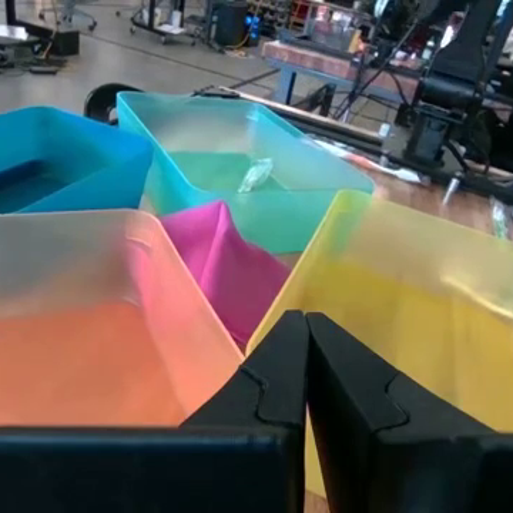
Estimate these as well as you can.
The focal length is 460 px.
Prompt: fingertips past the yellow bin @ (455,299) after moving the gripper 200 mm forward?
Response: No

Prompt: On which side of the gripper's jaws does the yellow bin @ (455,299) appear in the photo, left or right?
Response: Right

